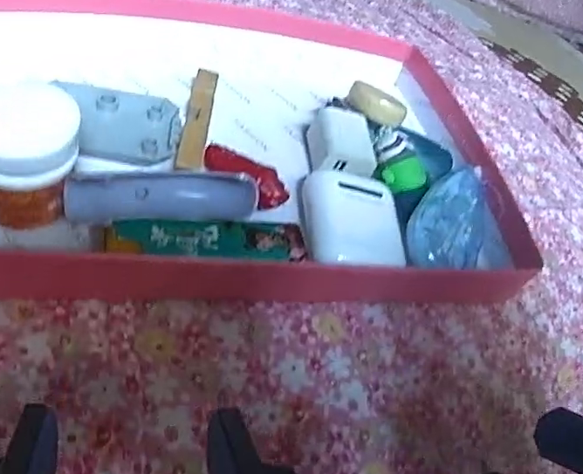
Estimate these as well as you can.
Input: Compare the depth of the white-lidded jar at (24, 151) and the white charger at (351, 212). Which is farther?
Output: The white charger.
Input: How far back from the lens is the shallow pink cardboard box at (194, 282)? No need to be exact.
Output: Looks like 18 cm.
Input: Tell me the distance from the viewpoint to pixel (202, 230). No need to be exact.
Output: The depth is 20 cm.
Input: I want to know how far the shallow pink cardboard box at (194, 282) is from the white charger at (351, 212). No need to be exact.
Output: About 8 cm, straight-line.
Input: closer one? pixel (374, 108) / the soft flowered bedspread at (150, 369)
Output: Closer: the soft flowered bedspread at (150, 369)
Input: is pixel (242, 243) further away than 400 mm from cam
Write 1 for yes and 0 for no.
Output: 0
